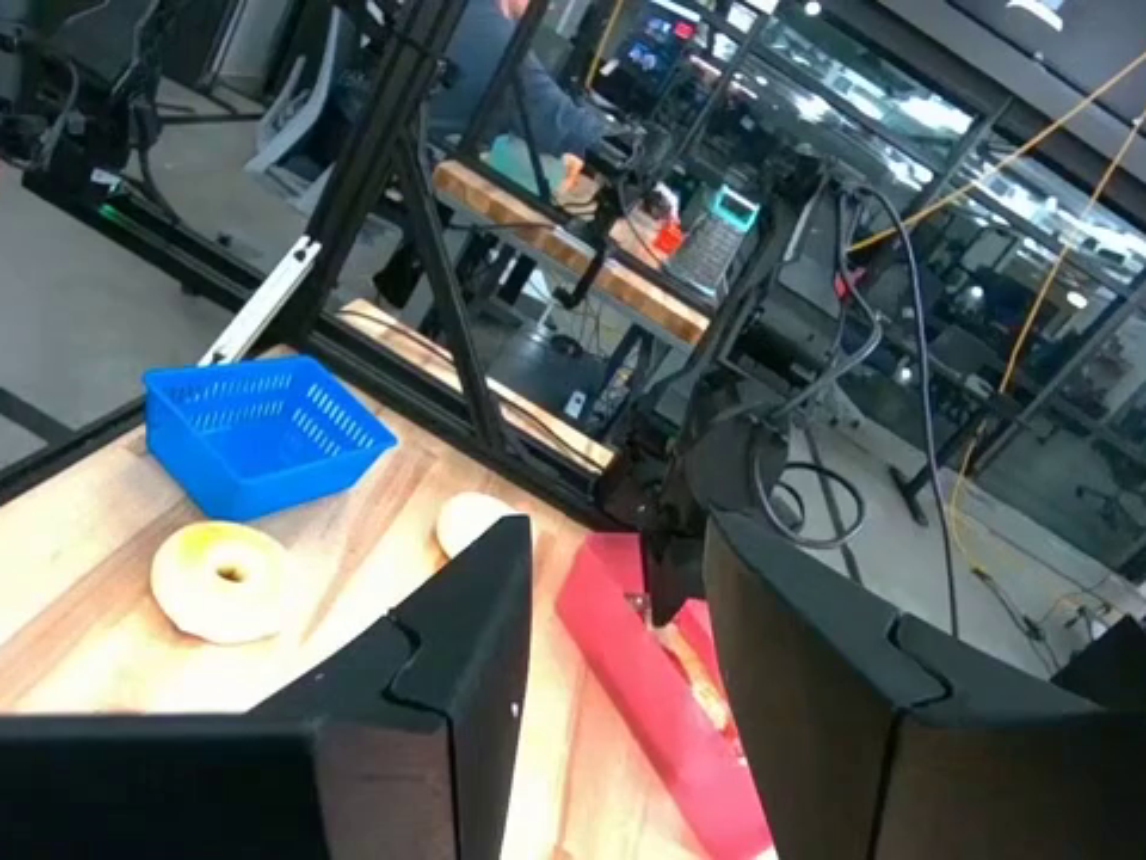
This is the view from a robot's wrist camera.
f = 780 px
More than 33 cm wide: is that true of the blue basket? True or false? false
